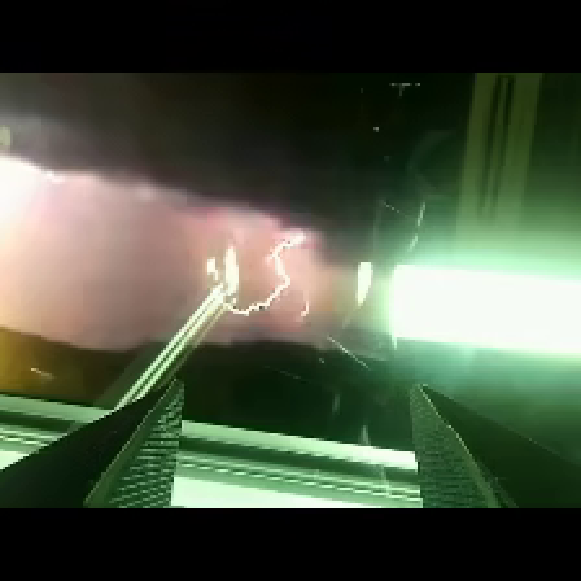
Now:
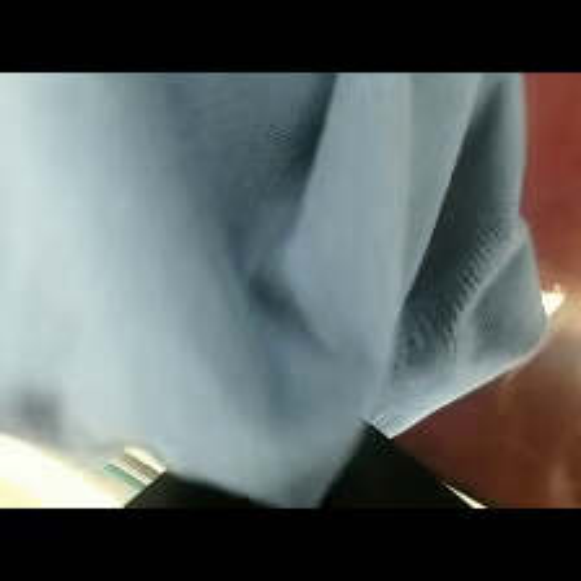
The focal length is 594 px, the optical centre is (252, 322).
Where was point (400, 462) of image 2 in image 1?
on the gripper
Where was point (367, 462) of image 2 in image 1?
on the gripper
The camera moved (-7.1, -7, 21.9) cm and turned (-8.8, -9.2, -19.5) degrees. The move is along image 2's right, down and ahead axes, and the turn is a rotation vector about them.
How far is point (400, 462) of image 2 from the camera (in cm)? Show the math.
Match in image 1: it moves with the camera, so can't triangulate
Depth ≈ 12.0 cm
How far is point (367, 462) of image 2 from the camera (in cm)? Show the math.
Match in image 1: it moves with the camera, so can't triangulate
Depth ≈ 11.8 cm
